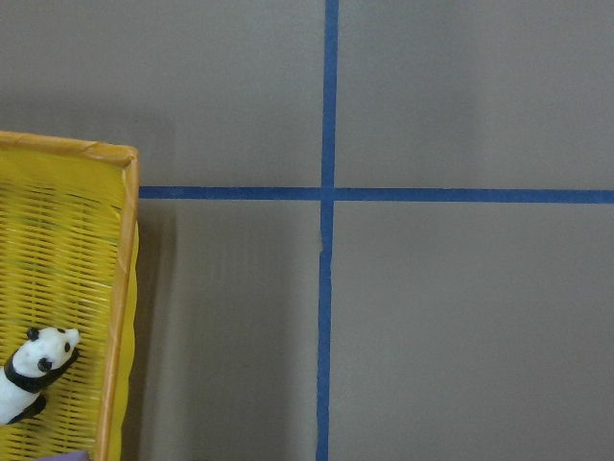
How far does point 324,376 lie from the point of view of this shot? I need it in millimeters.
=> 349
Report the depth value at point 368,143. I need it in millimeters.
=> 340
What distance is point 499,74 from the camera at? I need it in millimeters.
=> 330
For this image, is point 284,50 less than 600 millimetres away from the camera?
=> yes
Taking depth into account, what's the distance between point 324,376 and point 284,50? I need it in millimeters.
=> 256
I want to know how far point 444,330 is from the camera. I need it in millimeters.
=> 340
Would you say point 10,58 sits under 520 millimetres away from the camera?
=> yes
